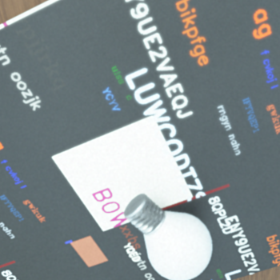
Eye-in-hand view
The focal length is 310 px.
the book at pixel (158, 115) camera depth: 12 centimeters
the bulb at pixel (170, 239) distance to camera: 11 centimeters
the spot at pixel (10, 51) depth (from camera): 11 centimeters
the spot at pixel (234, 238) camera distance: 14 centimeters
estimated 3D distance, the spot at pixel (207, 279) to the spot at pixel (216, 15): 12 centimeters
